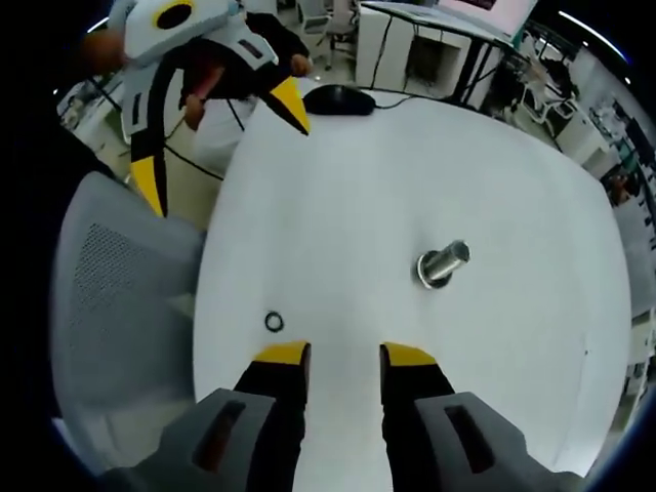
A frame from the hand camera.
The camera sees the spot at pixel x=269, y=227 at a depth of 21.8 cm.
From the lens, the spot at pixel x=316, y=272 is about 20.1 cm away.
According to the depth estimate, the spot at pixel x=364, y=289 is 19.5 cm from the camera.
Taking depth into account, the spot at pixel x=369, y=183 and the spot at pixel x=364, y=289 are 11.8 cm apart.
